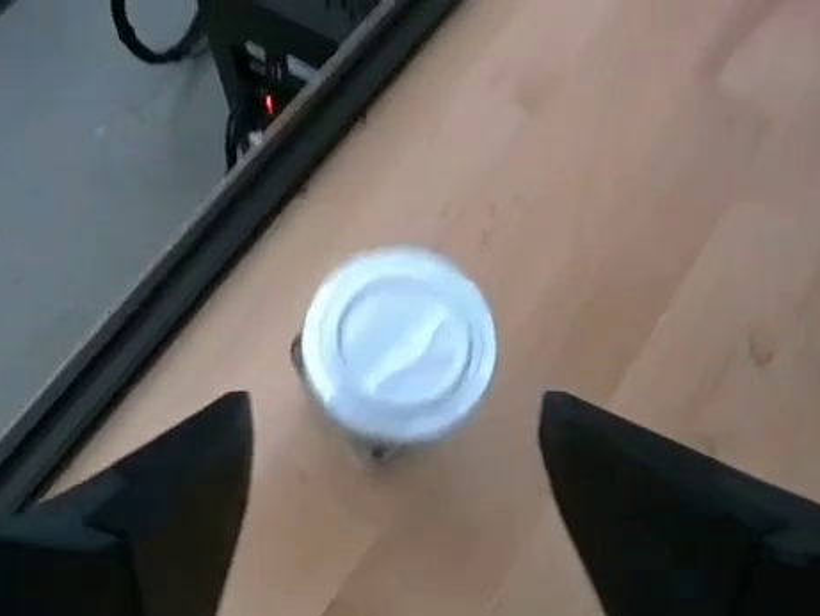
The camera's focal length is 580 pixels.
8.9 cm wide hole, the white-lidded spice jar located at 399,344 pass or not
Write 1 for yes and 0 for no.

1

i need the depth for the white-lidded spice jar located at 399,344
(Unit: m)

0.130 m

